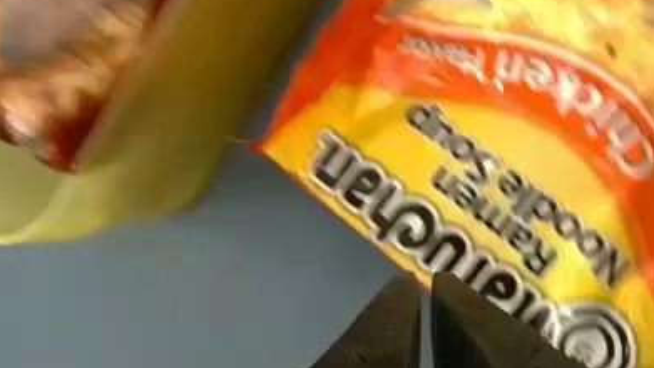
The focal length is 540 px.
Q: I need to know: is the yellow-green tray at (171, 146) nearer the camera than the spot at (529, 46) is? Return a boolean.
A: False
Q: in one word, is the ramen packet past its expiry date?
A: unknown
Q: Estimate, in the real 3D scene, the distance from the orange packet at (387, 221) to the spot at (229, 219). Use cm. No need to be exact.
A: 6cm.
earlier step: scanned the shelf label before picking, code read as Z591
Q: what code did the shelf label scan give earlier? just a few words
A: it was Z591
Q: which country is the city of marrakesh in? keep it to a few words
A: it's in morocco
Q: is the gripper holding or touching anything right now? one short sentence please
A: its dark fingertips are right at the edge of the ramen packet, but it's not clear if they're touching it.
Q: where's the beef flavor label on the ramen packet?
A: it actually says chicken flavor
